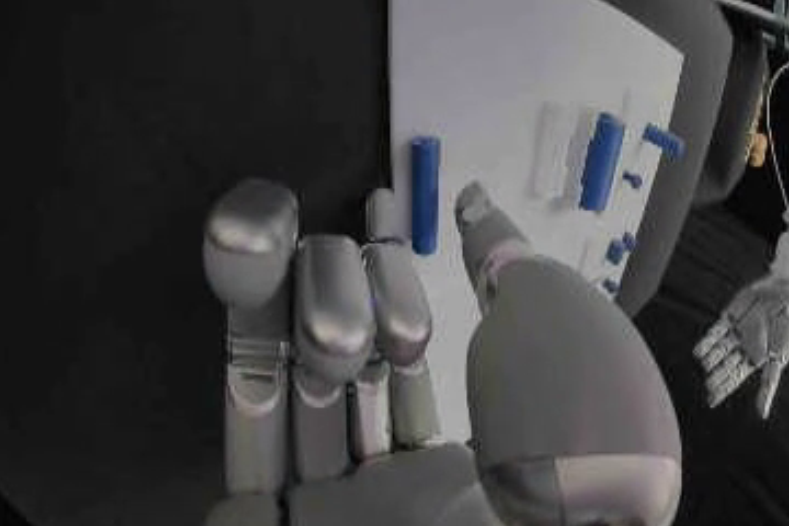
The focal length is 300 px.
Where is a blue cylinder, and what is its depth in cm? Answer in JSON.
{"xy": [601, 156], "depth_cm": 19.7}
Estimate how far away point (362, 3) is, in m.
0.109
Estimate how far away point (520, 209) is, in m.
0.214
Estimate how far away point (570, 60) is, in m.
0.177
